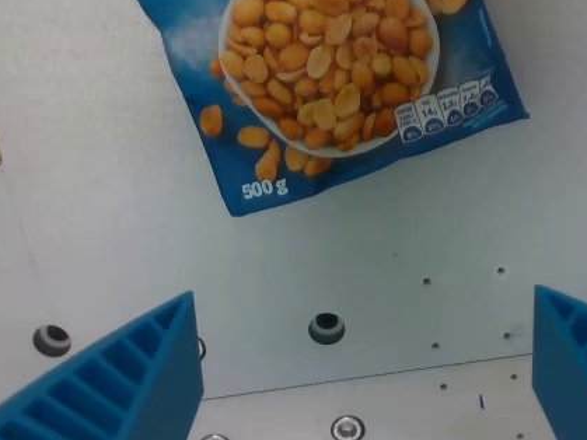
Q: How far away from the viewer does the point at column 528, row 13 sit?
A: 388 millimeters
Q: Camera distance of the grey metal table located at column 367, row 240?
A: 442 millimeters
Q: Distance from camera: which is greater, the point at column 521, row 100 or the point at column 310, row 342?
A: The point at column 310, row 342
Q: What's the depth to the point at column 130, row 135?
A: 425 millimeters
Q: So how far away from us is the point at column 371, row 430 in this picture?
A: 495 millimeters
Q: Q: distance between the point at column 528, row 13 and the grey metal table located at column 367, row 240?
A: 138 millimeters
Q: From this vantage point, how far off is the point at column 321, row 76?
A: 367 millimeters
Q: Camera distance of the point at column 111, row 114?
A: 421 millimeters
